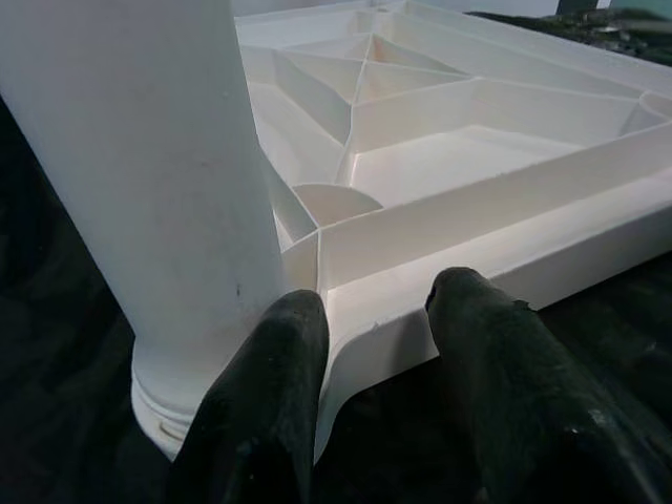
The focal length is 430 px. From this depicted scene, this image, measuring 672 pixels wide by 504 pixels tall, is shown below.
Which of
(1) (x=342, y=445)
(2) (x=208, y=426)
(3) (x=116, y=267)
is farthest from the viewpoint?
(1) (x=342, y=445)

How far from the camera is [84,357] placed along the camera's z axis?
15.3 centimetres

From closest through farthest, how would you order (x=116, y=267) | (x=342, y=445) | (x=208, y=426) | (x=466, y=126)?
(x=208, y=426) → (x=116, y=267) → (x=342, y=445) → (x=466, y=126)

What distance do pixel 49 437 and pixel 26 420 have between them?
0.043 feet

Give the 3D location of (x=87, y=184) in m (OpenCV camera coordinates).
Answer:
(-0.043, -0.012, 0.073)

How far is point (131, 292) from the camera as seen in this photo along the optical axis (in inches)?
3.41

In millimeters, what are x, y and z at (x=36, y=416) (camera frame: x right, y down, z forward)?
(-95, 52, 134)

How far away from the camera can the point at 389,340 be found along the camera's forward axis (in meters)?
0.116

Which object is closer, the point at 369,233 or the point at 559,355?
the point at 559,355

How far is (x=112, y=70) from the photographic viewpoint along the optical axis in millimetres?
63

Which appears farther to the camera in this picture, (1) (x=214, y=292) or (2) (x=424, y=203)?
(2) (x=424, y=203)

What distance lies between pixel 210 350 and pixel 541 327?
0.069m

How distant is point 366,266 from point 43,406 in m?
0.113

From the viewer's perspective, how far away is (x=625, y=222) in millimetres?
149

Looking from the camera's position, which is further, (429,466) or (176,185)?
(429,466)

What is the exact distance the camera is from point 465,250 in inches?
5.79

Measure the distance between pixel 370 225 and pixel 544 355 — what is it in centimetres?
7.0

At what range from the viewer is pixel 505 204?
14.6cm

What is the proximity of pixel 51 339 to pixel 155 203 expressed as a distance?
0.124 metres

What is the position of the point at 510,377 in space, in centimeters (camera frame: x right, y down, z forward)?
(2.5, 1.8, 6.2)

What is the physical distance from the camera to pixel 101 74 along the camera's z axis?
6.3 centimetres

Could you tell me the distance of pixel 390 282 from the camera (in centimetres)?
13.5

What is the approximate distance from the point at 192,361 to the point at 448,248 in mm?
90
